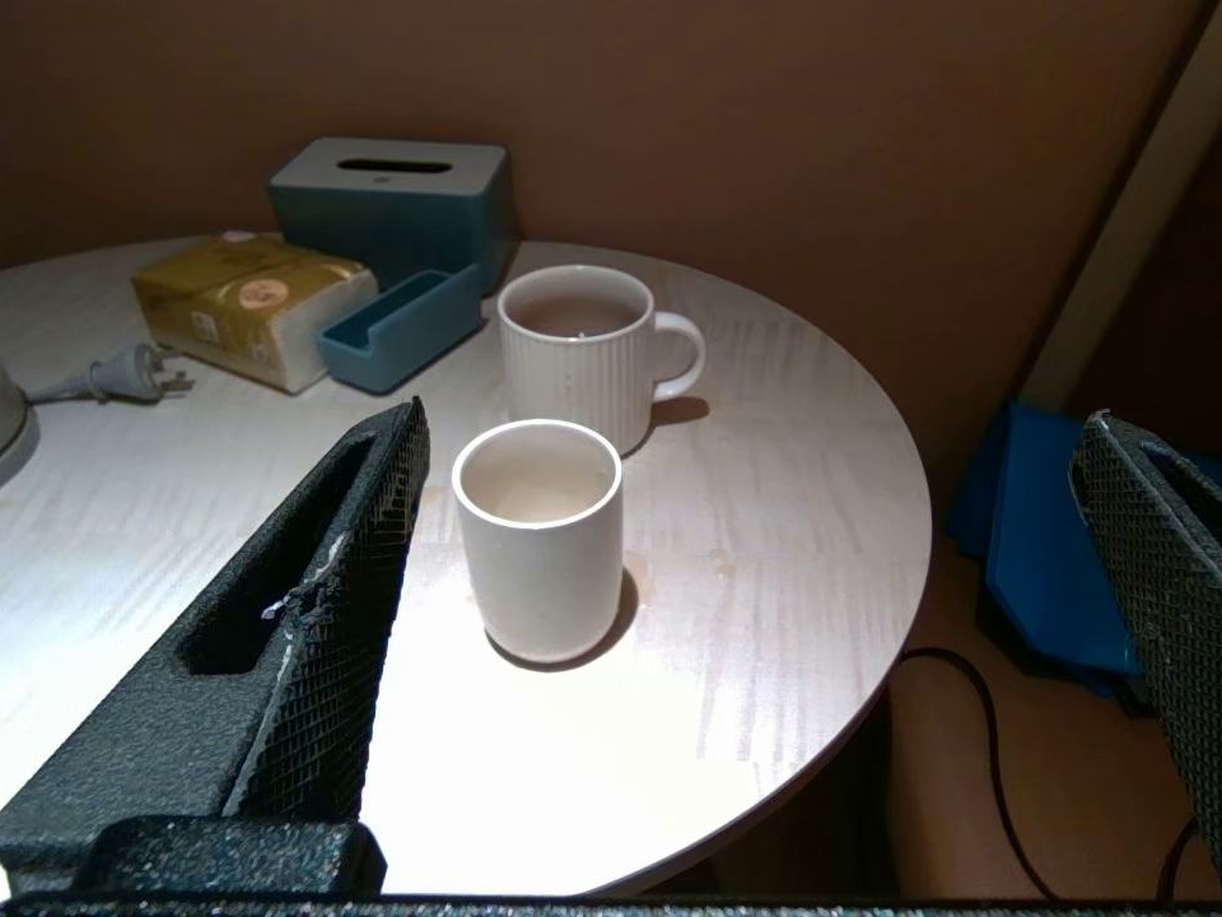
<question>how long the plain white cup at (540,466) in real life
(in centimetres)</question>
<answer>11.5 centimeters</answer>
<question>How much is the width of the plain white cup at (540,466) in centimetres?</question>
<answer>6.6 centimeters</answer>
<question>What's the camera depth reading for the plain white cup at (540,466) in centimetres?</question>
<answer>39.0 centimeters</answer>
